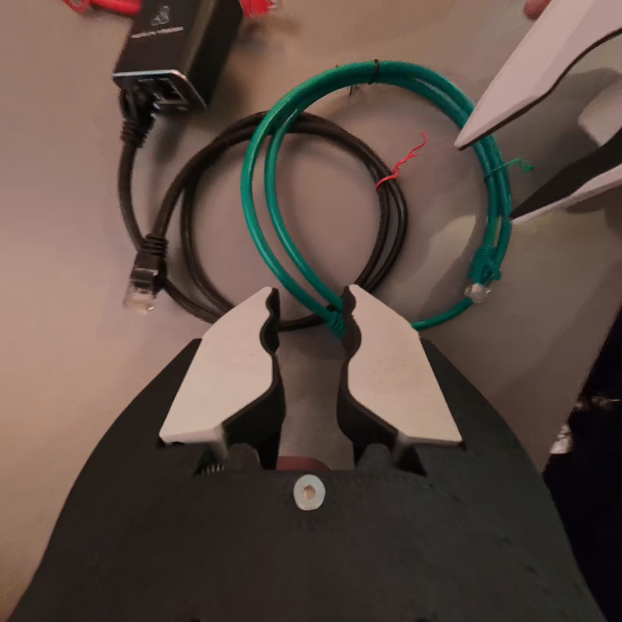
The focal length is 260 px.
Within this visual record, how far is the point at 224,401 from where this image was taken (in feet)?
0.230

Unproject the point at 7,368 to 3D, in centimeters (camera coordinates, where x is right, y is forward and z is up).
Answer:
(-16.4, 14.1, -3.1)

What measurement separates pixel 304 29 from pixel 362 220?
12.8 cm

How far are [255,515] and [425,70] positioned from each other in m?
0.230

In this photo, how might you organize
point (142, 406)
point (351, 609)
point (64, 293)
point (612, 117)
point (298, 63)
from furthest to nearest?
point (298, 63), point (64, 293), point (612, 117), point (142, 406), point (351, 609)

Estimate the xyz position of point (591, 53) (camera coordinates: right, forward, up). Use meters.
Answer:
(0.211, 0.197, 0.194)

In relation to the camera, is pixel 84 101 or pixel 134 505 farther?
pixel 84 101

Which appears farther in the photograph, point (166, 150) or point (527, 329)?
point (527, 329)

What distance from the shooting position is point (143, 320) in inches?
5.95

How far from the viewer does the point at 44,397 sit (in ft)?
0.469

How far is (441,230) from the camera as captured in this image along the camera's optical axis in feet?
0.586

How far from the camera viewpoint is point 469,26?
0.184m

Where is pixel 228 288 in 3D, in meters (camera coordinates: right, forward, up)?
(-0.050, 0.159, 0.014)

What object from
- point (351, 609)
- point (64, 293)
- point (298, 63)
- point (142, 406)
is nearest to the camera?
point (351, 609)

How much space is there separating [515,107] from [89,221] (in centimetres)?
20.8

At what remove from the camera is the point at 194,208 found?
0.157 metres

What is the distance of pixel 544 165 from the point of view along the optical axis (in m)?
0.190

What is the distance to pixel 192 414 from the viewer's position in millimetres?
67

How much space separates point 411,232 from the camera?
0.176m

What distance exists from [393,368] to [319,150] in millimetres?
151

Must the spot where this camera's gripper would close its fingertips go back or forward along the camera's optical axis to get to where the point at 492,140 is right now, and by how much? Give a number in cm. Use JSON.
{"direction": "forward", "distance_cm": 2.9}

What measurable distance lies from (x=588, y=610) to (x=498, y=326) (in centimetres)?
17.2

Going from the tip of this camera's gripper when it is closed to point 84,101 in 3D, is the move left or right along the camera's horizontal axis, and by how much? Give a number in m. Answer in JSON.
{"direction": "left", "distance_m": 0.130}

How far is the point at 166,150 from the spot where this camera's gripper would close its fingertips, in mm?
122

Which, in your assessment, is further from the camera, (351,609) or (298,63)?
(298,63)

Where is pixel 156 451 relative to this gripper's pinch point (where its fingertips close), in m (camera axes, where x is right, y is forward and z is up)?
(-0.035, -0.083, -0.043)

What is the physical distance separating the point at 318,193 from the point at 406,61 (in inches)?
4.41
